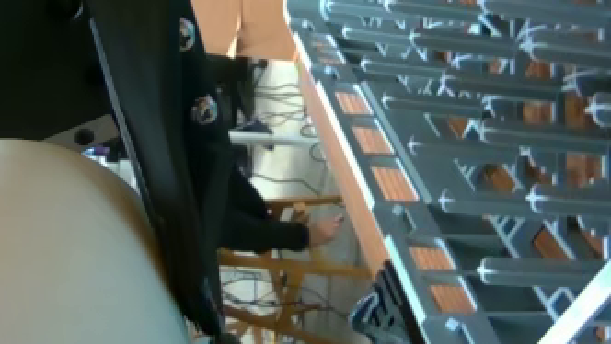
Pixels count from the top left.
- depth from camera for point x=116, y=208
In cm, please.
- The estimated depth of point x=116, y=208 from the camera is 9.6 centimetres.
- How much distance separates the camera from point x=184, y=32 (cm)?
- By my estimate, point x=184, y=32 is 11.9 centimetres from the camera.
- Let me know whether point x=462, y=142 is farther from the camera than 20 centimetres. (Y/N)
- Y
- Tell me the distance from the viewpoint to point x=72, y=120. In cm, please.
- Measured from the camera, point x=72, y=120 is 14.4 centimetres away.
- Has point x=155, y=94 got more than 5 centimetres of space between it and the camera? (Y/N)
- Y
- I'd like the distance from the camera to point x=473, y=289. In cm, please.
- In camera coordinates, point x=473, y=289 has a depth of 40.4 centimetres.
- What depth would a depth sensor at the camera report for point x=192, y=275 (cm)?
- Point x=192, y=275 appears at a camera distance of 9.3 centimetres.
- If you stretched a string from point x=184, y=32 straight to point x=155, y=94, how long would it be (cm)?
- distance from point x=184, y=32 to point x=155, y=94 is roughly 2.3 centimetres
